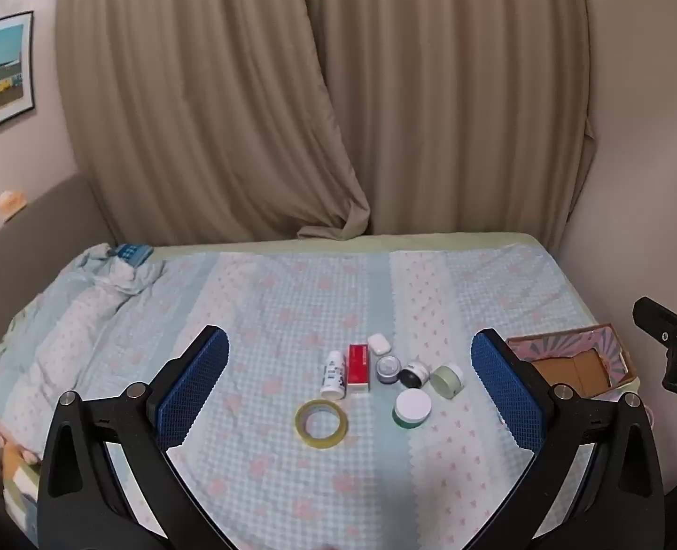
Query: depth from camera for the point at (407,301)
Result: 74.2 centimeters
Query: depth from camera for the point at (322,374)
Result: 60.4 centimeters
Query: depth from camera for the point at (149,338)
Result: 68.6 centimeters
